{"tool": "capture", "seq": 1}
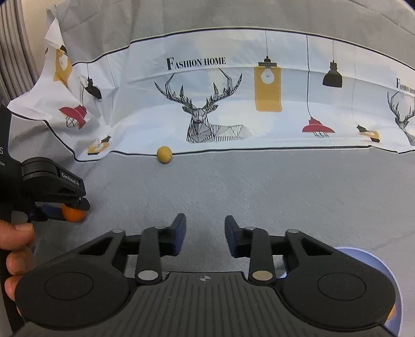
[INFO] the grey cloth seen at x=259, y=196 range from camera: 26.4 centimetres
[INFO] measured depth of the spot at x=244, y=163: 31.0 centimetres
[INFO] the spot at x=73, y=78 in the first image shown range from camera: 28.9 centimetres
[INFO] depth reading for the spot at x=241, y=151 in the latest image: 32.8 centimetres
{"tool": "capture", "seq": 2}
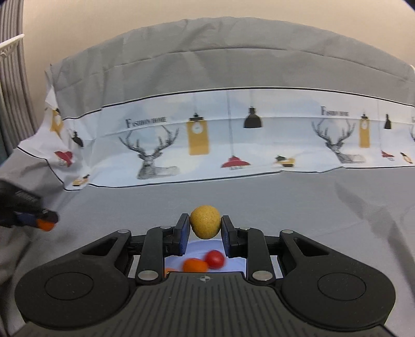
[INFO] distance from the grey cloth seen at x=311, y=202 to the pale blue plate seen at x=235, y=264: 22.6 centimetres
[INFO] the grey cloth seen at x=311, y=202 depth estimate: 38.0 centimetres
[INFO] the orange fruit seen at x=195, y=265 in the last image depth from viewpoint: 26.2 centimetres
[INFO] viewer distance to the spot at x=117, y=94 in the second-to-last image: 40.1 centimetres
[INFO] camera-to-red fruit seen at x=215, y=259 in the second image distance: 27.5 centimetres
